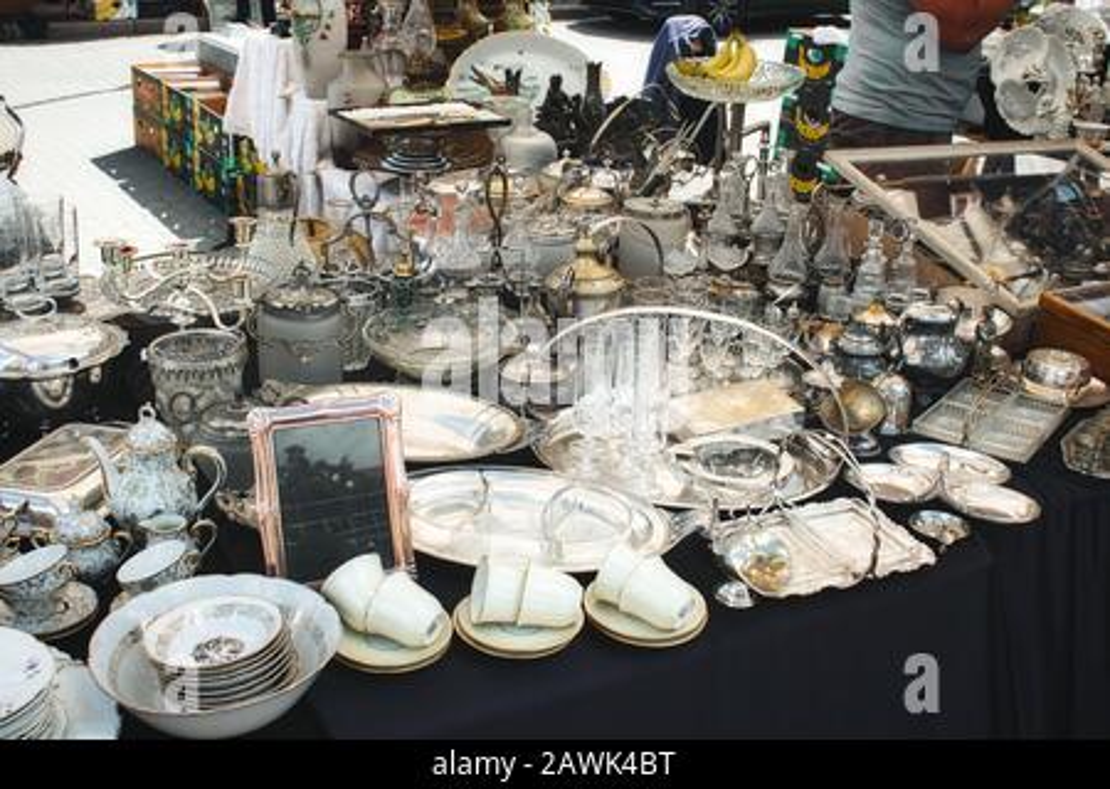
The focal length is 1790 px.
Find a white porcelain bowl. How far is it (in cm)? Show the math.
Location: (230, 721)
Edge pixels: (94, 674), (341, 632)
Apparent size = √((341 - 94)² + (674 - 632)²) = 251 px
Actual size ≈ 26.3 cm
Distance = focal length · actual size / apparent size = 1790 · 26.3 / 251 = 187.6 cm
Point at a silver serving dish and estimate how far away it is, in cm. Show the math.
Location: (679, 479)
Edge pixels: (536, 454), (830, 484)
Apparent size = √((830 - 536)² + (484 - 454)²) = 296 px
Actual size ≈ 38.4 cm
Distance = focal length · actual size / apparent size = 1790 · 38.4 / 296 = 232.2 cm
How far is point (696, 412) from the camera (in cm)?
242.7
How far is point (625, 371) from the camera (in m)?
2.324
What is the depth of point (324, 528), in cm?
204.8
